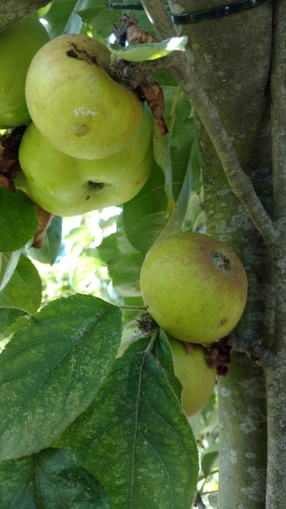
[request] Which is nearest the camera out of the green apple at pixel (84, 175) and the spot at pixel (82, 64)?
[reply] the spot at pixel (82, 64)
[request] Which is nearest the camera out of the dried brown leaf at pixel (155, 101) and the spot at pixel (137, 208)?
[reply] the dried brown leaf at pixel (155, 101)
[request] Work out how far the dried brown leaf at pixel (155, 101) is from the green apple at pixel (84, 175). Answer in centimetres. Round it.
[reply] 6 cm
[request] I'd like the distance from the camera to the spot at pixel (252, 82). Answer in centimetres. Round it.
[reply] 46 cm
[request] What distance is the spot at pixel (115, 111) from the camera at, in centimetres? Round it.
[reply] 39 cm
